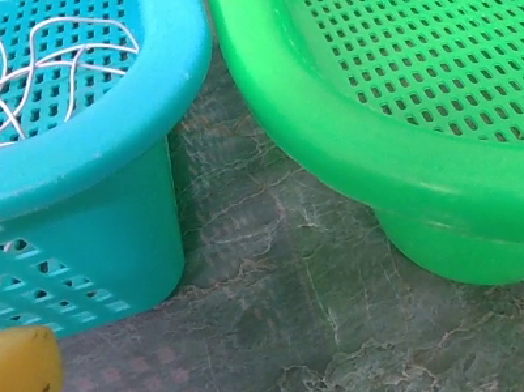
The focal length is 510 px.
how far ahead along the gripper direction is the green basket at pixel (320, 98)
1.4cm

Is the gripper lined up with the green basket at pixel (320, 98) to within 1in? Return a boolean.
False

